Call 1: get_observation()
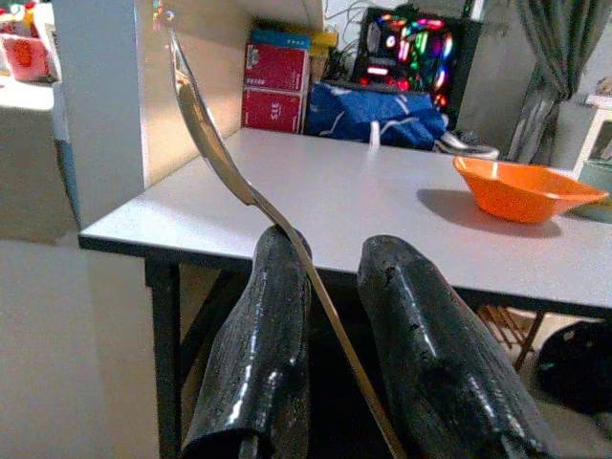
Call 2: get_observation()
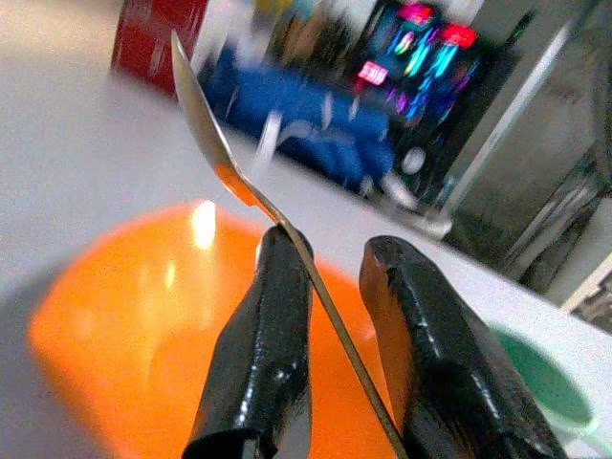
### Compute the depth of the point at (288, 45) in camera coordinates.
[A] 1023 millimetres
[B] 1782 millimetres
A

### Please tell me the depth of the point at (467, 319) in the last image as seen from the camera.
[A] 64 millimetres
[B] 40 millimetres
A

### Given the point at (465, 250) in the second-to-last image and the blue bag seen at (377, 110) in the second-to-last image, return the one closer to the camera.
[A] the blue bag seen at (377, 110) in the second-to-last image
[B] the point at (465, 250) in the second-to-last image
B

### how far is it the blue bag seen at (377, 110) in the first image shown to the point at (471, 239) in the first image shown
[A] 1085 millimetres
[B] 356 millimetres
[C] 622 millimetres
C

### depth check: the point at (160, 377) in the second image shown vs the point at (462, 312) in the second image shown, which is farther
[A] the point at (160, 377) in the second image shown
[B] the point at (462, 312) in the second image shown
A

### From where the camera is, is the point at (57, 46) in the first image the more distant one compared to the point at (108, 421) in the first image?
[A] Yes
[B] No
B

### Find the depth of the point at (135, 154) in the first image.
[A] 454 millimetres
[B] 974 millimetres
A

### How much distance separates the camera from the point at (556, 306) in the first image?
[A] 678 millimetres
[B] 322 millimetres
B

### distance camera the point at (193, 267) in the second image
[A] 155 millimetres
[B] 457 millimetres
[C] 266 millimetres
C

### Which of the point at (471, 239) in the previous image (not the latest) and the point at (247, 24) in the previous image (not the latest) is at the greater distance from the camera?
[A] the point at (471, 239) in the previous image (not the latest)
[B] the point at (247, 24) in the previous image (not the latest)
B

